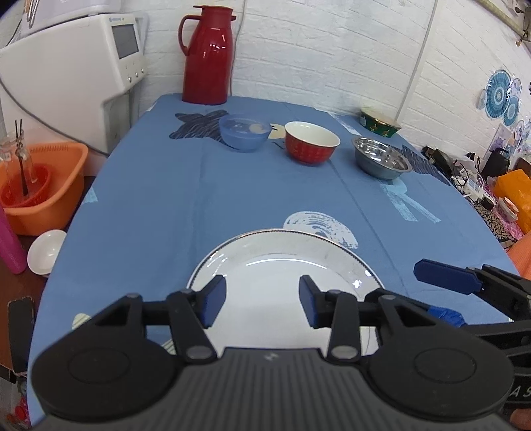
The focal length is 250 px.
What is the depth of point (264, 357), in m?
0.058
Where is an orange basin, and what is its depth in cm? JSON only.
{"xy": [65, 187], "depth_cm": 37.6}
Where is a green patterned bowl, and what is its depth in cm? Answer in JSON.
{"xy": [380, 122], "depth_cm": 73.4}
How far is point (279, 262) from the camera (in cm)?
24.1
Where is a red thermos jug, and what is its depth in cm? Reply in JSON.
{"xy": [207, 54], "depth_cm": 54.6}
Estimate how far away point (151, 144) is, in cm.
41.3
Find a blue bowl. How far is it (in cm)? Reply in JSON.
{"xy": [244, 137], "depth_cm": 42.1}
